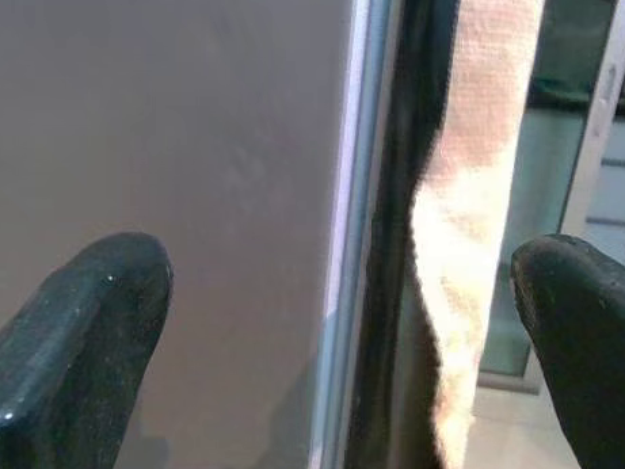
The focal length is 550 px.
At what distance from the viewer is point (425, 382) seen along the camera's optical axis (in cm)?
14.4

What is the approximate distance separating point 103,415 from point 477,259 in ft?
0.318

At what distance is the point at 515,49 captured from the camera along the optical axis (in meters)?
0.121

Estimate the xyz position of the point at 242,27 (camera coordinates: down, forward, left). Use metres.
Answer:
(-0.047, 0.121, 0.016)

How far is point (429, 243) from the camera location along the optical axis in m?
0.134

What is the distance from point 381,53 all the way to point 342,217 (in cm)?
4.1

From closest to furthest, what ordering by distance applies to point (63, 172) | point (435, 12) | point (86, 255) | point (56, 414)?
point (56, 414) → point (86, 255) → point (435, 12) → point (63, 172)

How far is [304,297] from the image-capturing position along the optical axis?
0.149 metres

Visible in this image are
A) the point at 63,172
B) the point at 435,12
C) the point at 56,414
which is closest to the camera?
the point at 56,414

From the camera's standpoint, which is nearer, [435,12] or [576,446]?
[576,446]

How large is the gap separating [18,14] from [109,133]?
35 mm

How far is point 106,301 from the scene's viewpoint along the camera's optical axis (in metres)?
0.073

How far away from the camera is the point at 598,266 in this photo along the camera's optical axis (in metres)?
0.082

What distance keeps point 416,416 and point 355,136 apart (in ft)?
0.246

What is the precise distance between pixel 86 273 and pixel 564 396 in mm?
74

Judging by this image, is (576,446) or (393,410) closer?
(576,446)

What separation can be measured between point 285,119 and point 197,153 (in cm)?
2.4

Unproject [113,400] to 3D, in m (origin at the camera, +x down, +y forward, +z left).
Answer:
(0.023, 0.076, 0.027)

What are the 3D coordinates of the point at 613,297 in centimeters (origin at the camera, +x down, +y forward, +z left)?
(0.8, 7.5, -4.0)

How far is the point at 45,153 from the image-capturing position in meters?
0.140

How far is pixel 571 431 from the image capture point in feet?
0.280

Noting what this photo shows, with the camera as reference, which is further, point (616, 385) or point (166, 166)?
point (166, 166)

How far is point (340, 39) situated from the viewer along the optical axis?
0.395ft
